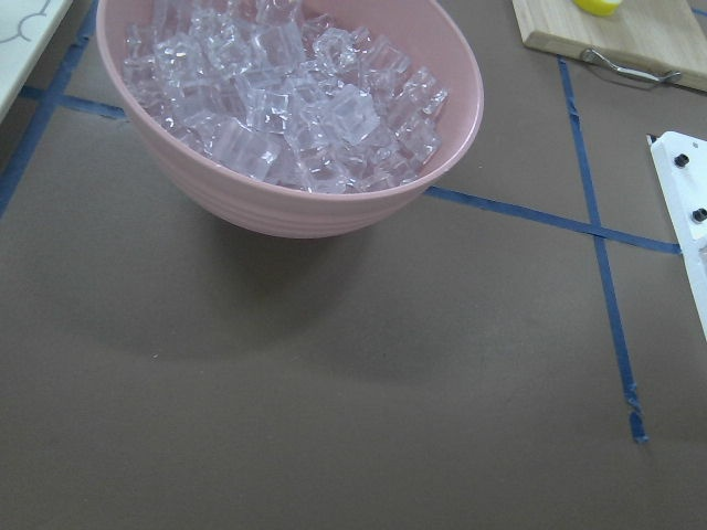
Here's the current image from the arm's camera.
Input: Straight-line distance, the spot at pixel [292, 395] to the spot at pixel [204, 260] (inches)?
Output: 3.7
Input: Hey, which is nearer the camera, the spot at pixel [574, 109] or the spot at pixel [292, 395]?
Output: spot at pixel [292, 395]
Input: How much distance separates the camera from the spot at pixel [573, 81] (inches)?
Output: 19.6
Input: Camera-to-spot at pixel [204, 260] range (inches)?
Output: 11.8
